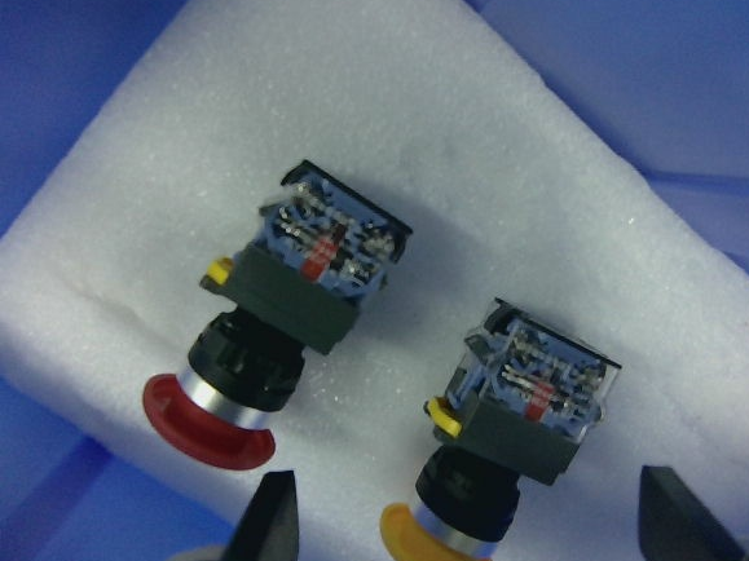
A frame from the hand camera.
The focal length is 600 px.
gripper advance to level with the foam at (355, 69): 2.5 centimetres
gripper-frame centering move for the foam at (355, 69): left: 3.1 centimetres / up: 11.4 centimetres
